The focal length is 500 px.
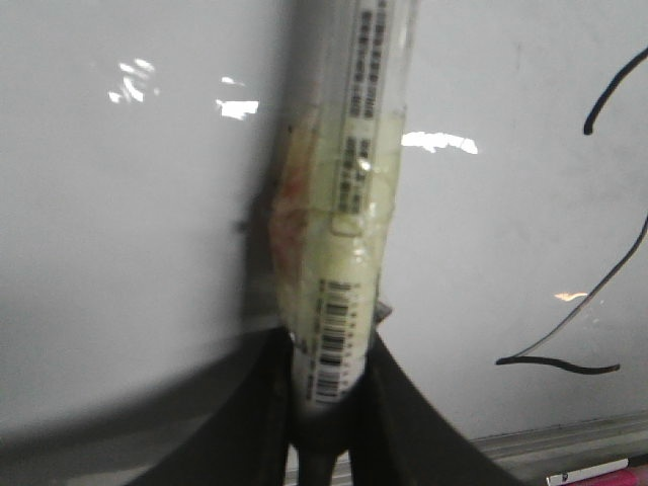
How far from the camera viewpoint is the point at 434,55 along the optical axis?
0.108 meters

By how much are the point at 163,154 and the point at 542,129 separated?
9.3 cm

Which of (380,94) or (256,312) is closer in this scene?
(380,94)

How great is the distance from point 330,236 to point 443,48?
55 millimetres

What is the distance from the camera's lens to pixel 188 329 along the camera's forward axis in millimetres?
106

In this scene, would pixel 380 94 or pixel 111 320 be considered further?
pixel 111 320

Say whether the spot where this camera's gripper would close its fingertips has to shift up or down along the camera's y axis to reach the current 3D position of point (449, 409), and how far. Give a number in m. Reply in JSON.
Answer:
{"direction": "down", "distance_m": 0.023}

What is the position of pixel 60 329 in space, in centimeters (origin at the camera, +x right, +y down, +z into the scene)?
(-5.0, 2.0, 9.5)

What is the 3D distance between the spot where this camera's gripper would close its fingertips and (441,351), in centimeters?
4.1

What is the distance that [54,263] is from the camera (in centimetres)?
9.1

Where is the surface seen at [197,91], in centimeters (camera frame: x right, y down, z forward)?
(-2.3, -2.4, 9.1)

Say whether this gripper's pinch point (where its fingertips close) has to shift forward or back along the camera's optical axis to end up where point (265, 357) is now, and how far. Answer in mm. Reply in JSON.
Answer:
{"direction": "back", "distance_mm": 21}

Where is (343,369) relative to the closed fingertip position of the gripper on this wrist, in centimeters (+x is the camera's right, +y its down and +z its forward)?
(0.4, -0.8, -3.1)

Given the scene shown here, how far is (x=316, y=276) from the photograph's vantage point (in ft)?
0.273

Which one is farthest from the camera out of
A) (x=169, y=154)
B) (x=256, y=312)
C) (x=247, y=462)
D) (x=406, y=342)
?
(x=406, y=342)

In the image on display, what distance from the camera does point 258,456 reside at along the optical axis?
6.6cm

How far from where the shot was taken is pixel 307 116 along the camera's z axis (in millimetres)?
100

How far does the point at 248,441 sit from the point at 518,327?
0.349 feet

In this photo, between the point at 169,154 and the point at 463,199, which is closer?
the point at 169,154

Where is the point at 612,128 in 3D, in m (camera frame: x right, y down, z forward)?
(0.080, -0.026, 0.140)

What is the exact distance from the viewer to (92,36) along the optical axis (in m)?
0.082

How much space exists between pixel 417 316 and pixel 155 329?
0.066 meters

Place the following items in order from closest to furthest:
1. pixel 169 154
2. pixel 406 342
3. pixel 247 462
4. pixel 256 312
pixel 247 462 < pixel 169 154 < pixel 256 312 < pixel 406 342

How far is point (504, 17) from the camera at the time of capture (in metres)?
0.113

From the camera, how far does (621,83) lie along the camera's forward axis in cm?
13.6

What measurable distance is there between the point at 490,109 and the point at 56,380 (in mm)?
110

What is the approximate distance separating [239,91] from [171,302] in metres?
0.044
